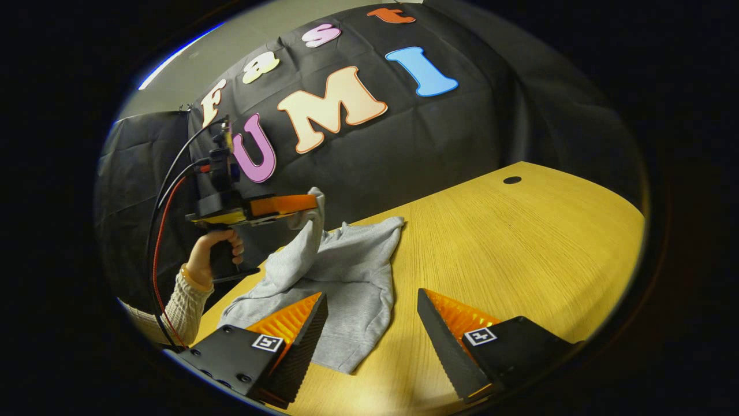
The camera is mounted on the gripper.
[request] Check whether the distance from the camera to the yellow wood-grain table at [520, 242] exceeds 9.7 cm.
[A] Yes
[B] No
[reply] [A]
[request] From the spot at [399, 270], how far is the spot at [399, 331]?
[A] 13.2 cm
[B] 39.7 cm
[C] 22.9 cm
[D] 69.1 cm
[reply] [A]
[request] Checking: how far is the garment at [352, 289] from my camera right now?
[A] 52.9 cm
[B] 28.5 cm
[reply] [B]
